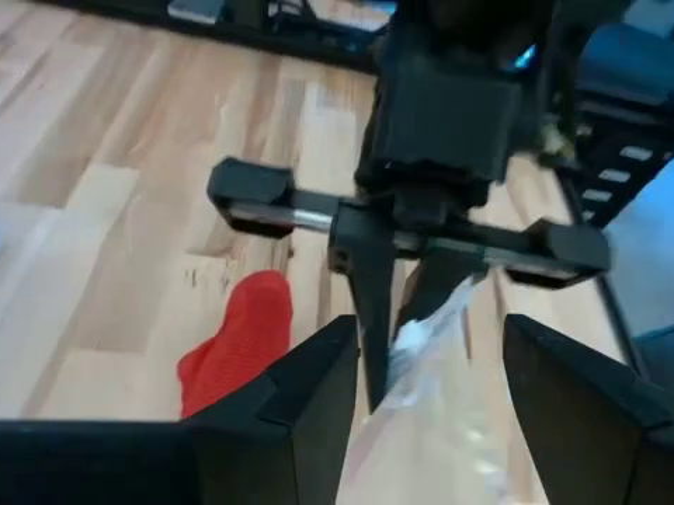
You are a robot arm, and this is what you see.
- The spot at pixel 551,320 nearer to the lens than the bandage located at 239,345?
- No.
